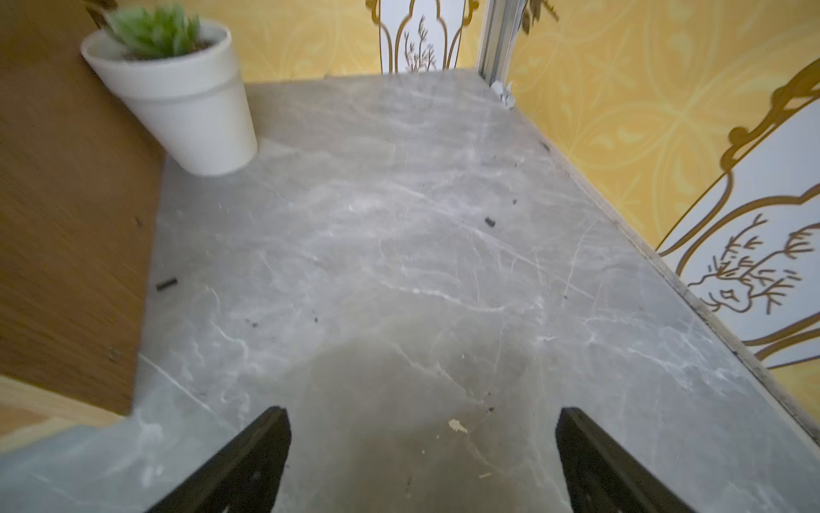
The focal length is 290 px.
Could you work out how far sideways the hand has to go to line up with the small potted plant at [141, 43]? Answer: It's 19.8 cm to the left.
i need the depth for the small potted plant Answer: The small potted plant sits about 20.3 cm away.
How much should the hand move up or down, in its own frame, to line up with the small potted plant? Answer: Offset is 12.3 cm up.
